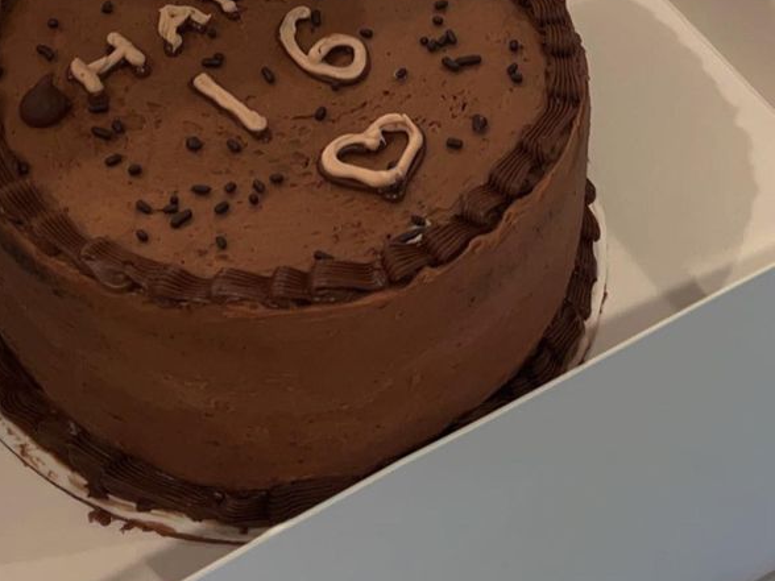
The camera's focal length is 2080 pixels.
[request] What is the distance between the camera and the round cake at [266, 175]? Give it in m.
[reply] roughly 0.664 meters
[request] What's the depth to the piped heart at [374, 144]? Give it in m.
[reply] roughly 0.665 meters
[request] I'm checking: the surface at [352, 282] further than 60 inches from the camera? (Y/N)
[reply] N
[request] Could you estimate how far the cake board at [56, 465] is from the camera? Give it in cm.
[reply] roughly 70.3 centimeters
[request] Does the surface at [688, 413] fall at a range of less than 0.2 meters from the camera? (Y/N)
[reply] N
